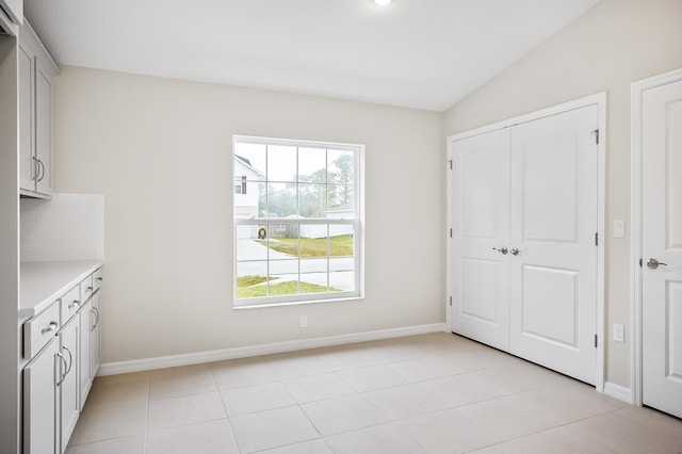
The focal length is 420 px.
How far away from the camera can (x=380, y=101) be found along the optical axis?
416 cm

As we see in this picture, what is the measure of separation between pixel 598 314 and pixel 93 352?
139 inches

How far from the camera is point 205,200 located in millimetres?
3527

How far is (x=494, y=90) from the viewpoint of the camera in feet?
12.6

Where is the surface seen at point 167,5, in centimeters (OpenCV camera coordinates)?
(-109, -139, 262)

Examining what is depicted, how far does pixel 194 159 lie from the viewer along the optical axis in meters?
3.48

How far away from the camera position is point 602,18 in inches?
115

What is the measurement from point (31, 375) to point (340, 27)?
269cm

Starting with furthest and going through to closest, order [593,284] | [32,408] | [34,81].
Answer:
1. [593,284]
2. [34,81]
3. [32,408]

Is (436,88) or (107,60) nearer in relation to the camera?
(107,60)

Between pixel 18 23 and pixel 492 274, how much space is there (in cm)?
372

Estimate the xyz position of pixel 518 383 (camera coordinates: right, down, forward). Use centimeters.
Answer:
(132, 116, 310)

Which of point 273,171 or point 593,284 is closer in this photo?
point 593,284

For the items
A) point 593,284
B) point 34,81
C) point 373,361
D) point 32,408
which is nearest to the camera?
point 32,408

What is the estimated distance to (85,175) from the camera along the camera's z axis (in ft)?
10.4

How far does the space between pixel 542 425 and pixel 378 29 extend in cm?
282

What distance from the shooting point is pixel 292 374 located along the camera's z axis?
3.26 meters

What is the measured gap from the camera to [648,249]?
104 inches

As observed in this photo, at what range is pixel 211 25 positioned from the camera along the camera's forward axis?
2.83 meters

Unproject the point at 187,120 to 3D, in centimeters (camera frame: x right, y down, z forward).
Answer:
(-127, -88, 346)

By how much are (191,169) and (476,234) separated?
269 centimetres

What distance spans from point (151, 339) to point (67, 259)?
0.87 metres

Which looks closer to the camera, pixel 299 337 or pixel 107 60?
pixel 107 60
